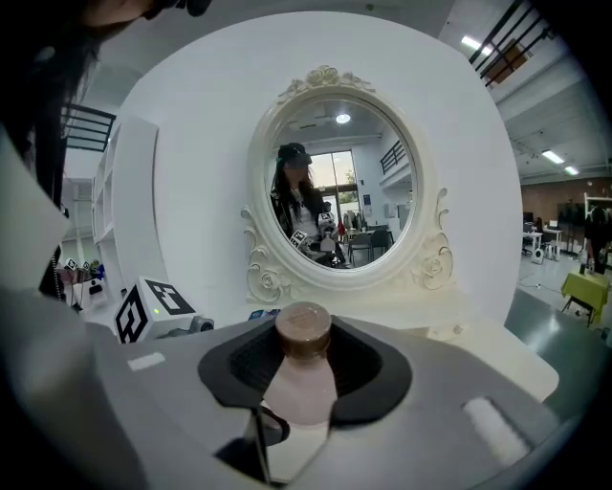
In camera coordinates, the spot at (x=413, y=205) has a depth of 35.8 cm.
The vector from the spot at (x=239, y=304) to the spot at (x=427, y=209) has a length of 71.4 cm.
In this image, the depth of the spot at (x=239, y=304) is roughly 52.5 cm.
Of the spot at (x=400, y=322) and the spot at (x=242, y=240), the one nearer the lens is the spot at (x=400, y=322).
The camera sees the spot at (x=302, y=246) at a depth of 43.0 cm.
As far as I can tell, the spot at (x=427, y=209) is 31.6 cm from the camera.
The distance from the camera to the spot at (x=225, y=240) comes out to 48.7 cm.
